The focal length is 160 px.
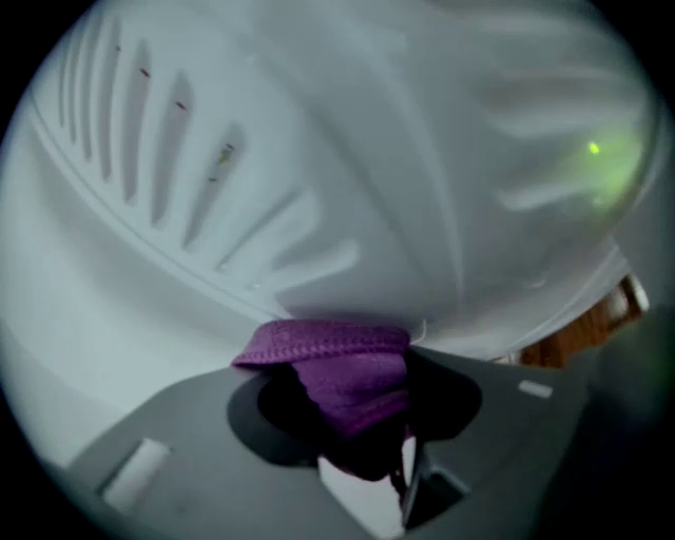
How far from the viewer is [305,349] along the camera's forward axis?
0.238 feet

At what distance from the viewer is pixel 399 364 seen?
8.1cm

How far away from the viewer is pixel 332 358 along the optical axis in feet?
0.24
